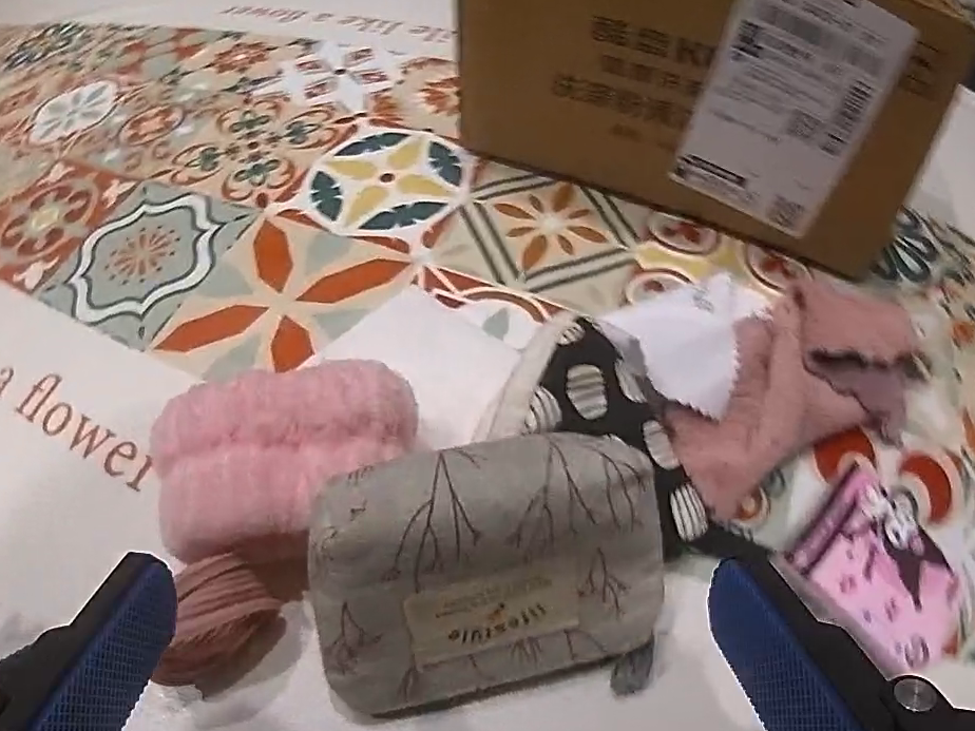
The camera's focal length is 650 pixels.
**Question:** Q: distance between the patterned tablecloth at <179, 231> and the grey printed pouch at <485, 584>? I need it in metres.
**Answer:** Just about 0.24 m.

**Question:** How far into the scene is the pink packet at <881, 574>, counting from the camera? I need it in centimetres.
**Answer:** About 17 cm.

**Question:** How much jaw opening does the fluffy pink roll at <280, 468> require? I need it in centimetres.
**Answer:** That'd be about 5 cm.

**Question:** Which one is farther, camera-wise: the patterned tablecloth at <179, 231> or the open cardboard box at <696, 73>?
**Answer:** I think the patterned tablecloth.

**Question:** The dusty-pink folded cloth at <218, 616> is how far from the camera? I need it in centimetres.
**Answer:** Around 17 cm.

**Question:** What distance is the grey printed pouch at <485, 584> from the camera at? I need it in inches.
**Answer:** Around 6 in.

